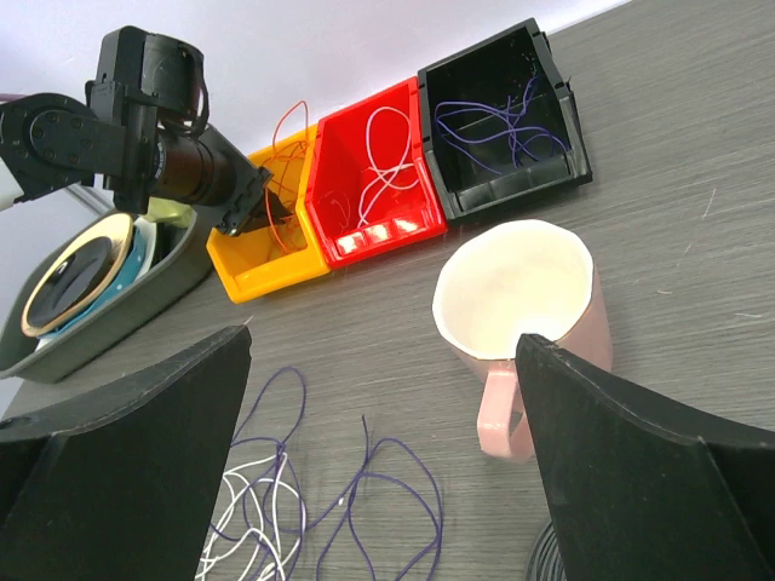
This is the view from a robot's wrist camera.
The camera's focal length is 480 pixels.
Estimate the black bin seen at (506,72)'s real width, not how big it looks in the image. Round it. around 12 centimetres
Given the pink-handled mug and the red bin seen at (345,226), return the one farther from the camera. the red bin
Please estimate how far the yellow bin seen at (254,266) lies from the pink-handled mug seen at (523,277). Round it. around 33 centimetres
